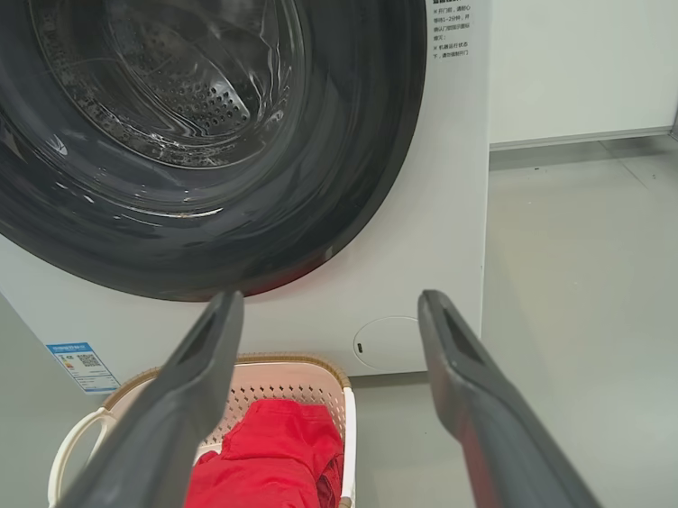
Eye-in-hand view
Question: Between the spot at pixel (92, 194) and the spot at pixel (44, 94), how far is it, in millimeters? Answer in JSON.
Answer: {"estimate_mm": 104}

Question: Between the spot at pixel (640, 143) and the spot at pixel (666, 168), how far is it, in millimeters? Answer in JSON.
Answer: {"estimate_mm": 154}

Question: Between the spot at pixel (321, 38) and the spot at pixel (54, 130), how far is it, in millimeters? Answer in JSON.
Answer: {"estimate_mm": 294}

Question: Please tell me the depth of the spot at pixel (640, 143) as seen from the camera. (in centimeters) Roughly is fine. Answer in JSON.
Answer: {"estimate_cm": 117}

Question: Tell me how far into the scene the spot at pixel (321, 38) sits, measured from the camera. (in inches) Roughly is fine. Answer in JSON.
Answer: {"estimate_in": 15}

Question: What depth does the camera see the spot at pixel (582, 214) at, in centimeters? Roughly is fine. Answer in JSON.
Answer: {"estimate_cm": 94}

